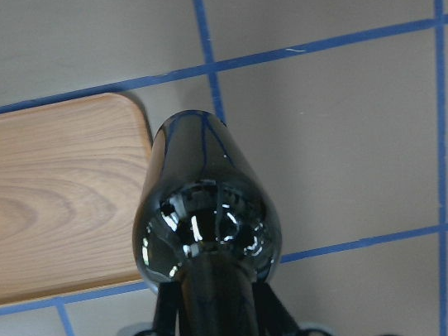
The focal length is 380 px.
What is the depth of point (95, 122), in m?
0.417
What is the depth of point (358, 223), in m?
0.462
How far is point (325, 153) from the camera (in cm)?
43.6
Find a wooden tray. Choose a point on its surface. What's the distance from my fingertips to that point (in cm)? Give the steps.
Where the fingertips would meet: pixel (215, 307), depth ≈ 16.0 cm
Wooden tray: pixel (30, 192), depth ≈ 43.7 cm
Ahead = object depth - fingertip depth = 43.7 - 16.0 = 27.7 cm
Right of the fingertips ≈ -19.0 cm
Down from the fingertips ≈ -3.1 cm
Distance = sqrt(ahead^2 + right^2 + down^2) = sqrt(27.7^2 + (-19.0)^2 + (-3.1)^2) = 33.7 cm
